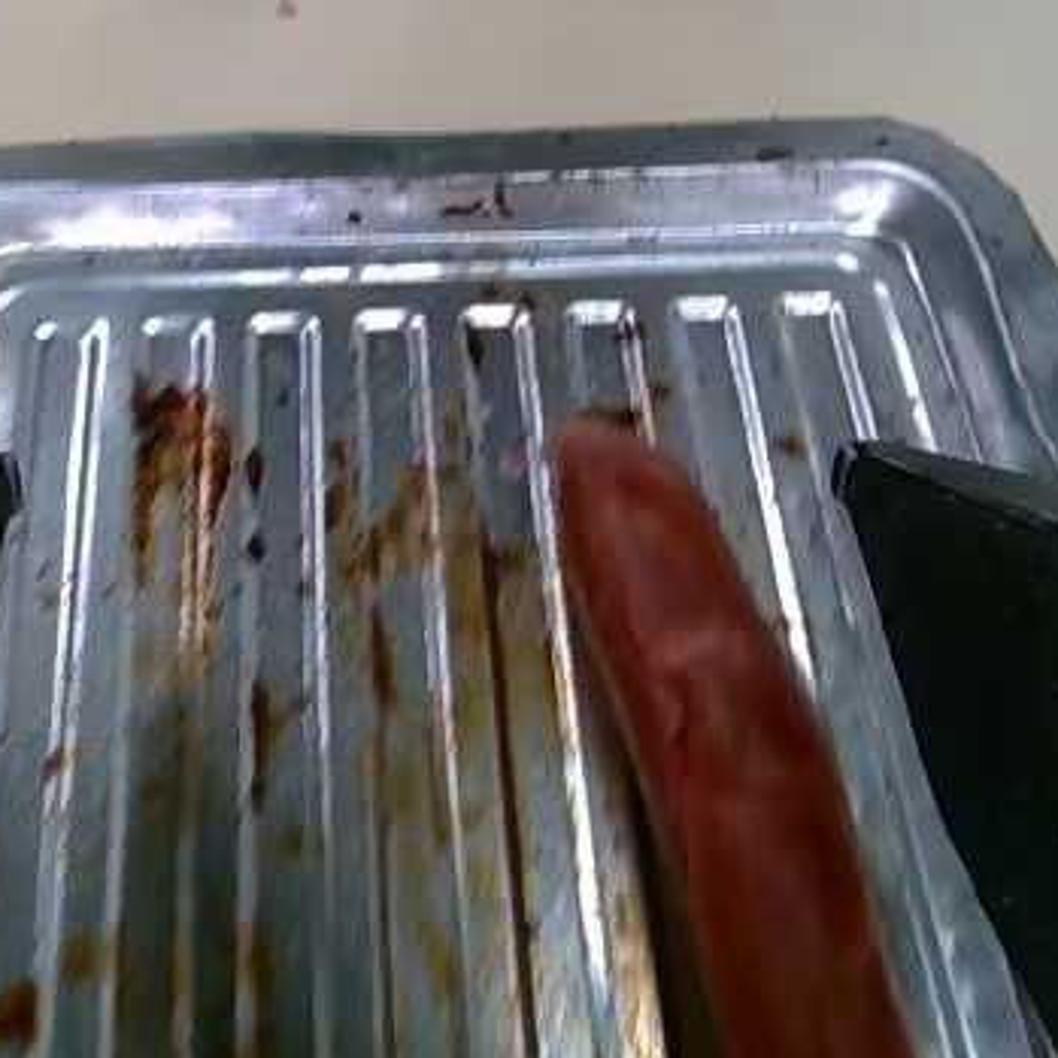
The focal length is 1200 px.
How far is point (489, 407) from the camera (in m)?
0.141
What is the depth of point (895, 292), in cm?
15.0
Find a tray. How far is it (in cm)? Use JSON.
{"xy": [298, 850], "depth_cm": 11.7}
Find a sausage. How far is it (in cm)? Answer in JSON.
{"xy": [732, 753], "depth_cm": 10.9}
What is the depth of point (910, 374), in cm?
14.4
